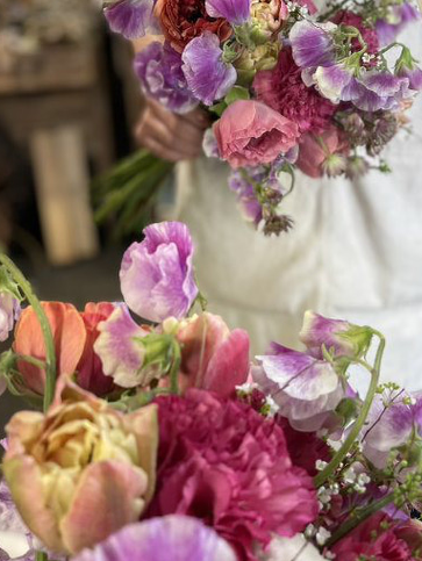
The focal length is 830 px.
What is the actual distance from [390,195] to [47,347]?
54cm

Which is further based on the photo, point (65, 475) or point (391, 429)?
point (391, 429)

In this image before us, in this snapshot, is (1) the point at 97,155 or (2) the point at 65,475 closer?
(2) the point at 65,475

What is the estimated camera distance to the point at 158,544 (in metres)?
0.25

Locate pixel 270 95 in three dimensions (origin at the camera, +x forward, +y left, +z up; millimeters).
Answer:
(527, -37, 116)

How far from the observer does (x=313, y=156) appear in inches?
22.9

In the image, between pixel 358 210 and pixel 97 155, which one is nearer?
pixel 358 210

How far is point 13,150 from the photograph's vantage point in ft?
7.92

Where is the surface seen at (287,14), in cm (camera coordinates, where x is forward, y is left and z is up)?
(51, -5, 16)

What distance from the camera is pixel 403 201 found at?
31.9 inches

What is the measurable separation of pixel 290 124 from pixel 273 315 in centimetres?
40

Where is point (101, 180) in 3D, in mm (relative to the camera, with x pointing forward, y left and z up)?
(1103, 144, 132)

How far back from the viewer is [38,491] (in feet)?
0.91

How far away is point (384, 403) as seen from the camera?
1.29ft

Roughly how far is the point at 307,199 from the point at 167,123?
0.16m

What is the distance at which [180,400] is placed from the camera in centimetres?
32

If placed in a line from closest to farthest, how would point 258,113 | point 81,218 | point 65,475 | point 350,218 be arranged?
point 65,475 → point 258,113 → point 350,218 → point 81,218

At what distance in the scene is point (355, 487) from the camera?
37cm

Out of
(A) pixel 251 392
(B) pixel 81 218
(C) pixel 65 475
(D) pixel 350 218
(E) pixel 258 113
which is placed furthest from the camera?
(B) pixel 81 218

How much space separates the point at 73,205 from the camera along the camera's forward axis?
2.33 meters

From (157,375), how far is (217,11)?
0.76ft

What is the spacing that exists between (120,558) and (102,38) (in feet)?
7.48

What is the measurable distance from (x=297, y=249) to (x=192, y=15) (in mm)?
378
